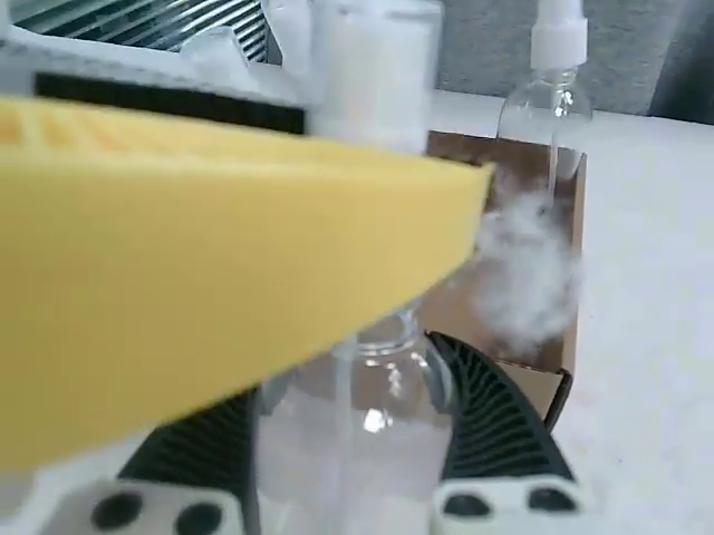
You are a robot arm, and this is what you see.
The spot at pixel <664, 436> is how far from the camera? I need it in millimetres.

Maybe 221 mm.

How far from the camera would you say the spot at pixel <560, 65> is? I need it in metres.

Around 0.225 m.

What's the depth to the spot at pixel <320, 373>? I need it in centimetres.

Roughly 10.4 cm from the viewpoint.

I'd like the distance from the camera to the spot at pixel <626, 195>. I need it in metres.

About 0.348 m.

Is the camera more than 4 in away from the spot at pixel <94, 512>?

no

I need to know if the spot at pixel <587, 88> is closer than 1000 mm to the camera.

yes

